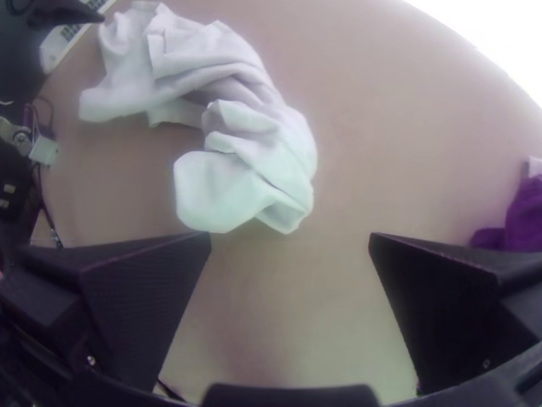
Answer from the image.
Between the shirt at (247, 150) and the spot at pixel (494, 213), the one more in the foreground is the shirt at (247, 150).
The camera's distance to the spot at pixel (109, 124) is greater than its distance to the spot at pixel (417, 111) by 8.6cm.
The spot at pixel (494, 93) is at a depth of 26.9cm.
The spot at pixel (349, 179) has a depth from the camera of 29.9cm.
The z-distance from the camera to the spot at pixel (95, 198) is 36.3cm.
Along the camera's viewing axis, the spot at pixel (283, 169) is 21.2cm out.
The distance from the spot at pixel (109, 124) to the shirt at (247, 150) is 33.3cm.
